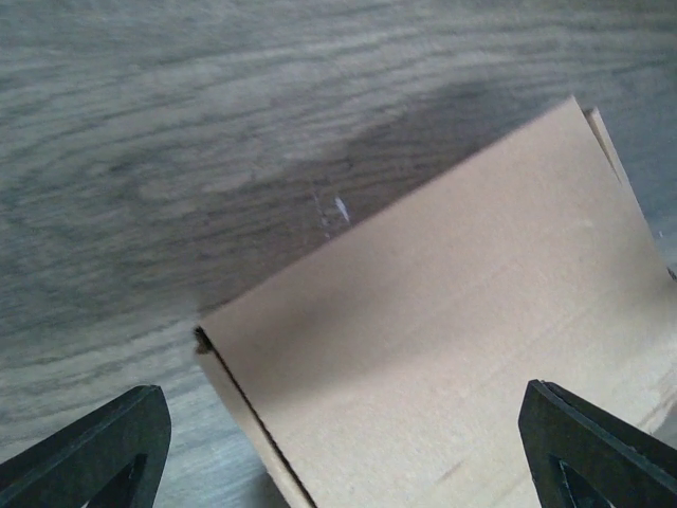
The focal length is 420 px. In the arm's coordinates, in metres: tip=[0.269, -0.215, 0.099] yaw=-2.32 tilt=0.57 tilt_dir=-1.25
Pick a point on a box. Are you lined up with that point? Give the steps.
Box: at (372, 369)
Going straight down, the gripper lands at: (308, 372)
Gap right in the image ≈ 0.022 m
Gap up in the image ≈ 0.000 m
Image right, in the arm's axes = (cos(yaw), sin(yaw)) = (cos(-2.32), sin(-2.32)) = (-0.681, -0.732)
Image up, in the arm's axes = (-sin(yaw), cos(yaw)) = (0.732, -0.681)
Move = gap right * image right + gap up * image up = 0.022 * (-0.681, -0.732) + 0.000 * (0.732, -0.681) = (-0.015, -0.016) m
New position = tip + move = (0.269, -0.215) + (-0.015, -0.016) = (0.254, -0.231) m
Distance to move = sqrt((-0.015)^2 + (-0.016)^2) = 0.022 m
Lined up (within 0.02 m)? 0.022 >= 0.02, so no
